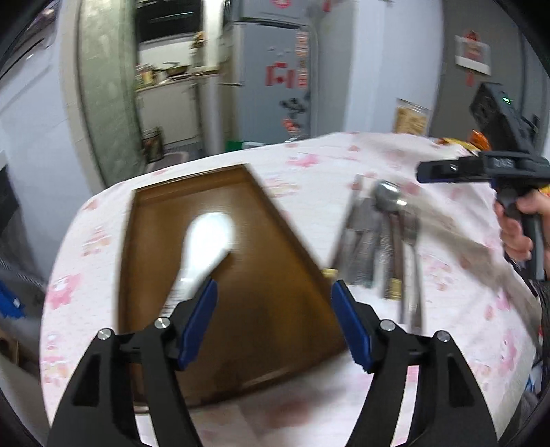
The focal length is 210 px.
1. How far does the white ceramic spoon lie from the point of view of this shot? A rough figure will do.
190 millimetres
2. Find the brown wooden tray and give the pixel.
(275, 282)
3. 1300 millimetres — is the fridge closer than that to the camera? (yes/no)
yes
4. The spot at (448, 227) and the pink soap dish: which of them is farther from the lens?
no pink soap dish in this image
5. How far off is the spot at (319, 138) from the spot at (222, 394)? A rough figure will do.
504 millimetres
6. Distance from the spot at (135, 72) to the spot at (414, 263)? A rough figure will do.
2475 millimetres
